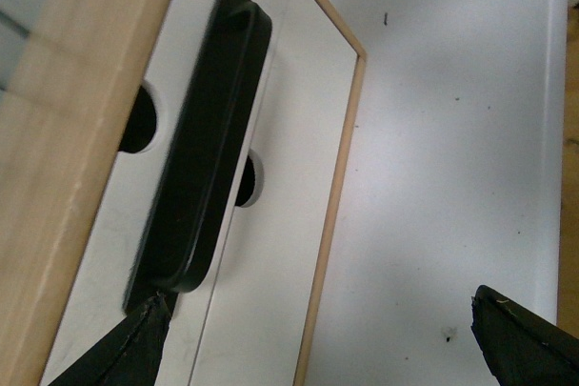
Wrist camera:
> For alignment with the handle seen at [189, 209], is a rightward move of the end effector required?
Nope.
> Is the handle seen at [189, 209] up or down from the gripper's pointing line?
Down.
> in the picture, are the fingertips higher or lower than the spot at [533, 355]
Higher.
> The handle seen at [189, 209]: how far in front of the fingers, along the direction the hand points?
About 8.2 cm.
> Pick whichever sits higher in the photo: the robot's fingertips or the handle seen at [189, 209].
The handle seen at [189, 209].
